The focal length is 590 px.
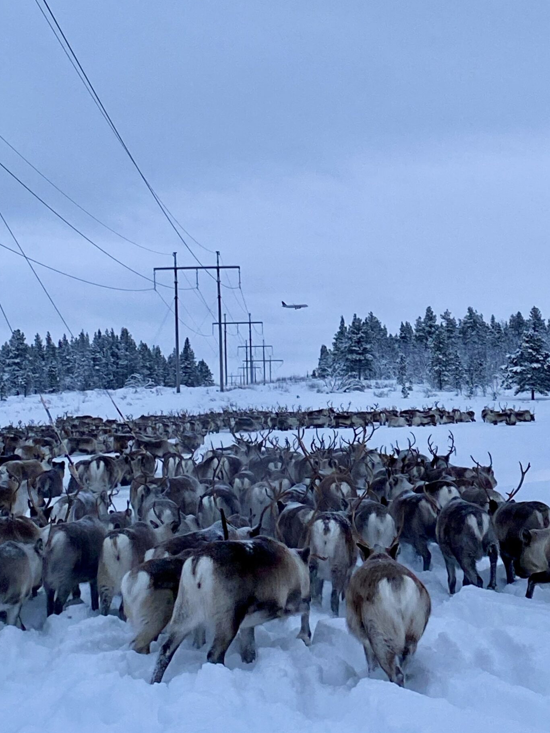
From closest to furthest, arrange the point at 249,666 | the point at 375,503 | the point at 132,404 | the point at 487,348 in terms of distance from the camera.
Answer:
the point at 249,666
the point at 375,503
the point at 132,404
the point at 487,348

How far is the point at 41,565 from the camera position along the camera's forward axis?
6611 millimetres

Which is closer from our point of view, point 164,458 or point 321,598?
point 321,598

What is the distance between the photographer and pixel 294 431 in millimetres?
29184

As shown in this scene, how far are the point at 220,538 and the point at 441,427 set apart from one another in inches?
985

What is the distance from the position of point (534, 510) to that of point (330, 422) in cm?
2390

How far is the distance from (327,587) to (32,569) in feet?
12.3

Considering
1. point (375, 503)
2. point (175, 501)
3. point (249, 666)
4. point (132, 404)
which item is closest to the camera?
point (249, 666)

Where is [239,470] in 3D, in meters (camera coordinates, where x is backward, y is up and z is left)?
(-13.01, -2.29, 0.77)

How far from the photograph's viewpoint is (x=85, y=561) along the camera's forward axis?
652 cm

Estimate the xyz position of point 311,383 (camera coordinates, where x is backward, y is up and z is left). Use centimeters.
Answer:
(-5689, -165, -353)

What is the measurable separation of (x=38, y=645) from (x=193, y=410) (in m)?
33.8

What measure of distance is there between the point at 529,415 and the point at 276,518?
2877 centimetres

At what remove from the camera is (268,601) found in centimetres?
505

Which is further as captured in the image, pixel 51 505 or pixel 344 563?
pixel 51 505

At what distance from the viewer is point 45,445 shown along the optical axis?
18759 mm

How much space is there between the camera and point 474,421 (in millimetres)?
35097

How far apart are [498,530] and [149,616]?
4588 millimetres

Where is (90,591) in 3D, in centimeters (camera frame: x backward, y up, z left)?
(-718, -272, 223)

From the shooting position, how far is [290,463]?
1359 cm

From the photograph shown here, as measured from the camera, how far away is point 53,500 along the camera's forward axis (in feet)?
41.3

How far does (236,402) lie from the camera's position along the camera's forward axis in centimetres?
4213

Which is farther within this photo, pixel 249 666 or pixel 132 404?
pixel 132 404
